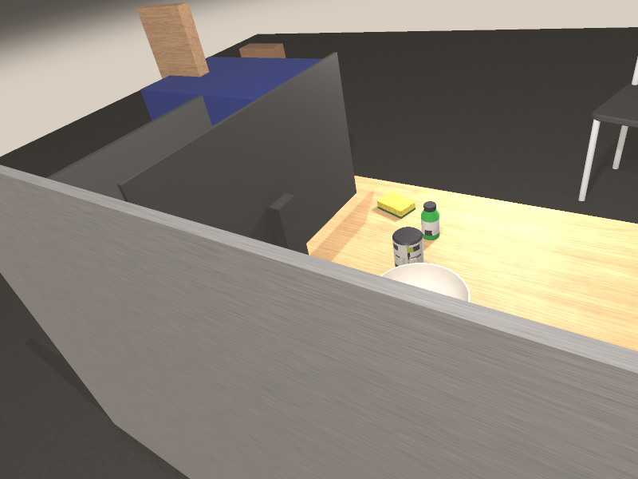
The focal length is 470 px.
**what depth is pixel <187, 198> at
Roughly is fine. Reply in plain English.**
Depth: 74 centimetres.

**Tell me the distance from the viewpoint to the bottle at pixel <430, 221>. Roughly is fine. Reply in plain English.**
115 centimetres.

**Estimate the distance between the camera and the can at pixel <407, 246>. Roughly is fine. Reply in plain English.**
That's 100 centimetres.

**distance camera the sponge at pixel <396, 204>
Roughly is fine. Reply in plain English.**
129 centimetres.

**Which is closer to where the photo was taken from, pixel <399, 223> or pixel <218, 80>? Reply in plain English.**
Should be pixel <399, 223>.

**quick q: pixel <176, 436> under 93 centimetres from the cam?**
no

**I'd like the distance from the camera to pixel <636, 230>. Roughly is fine. Reply in plain English.**
It's roughly 109 centimetres from the lens.

**Please tell me the depth of pixel <533, 197> as seen from the camera. Roughly is fine. Reply in plain English.**
244 centimetres from the camera.

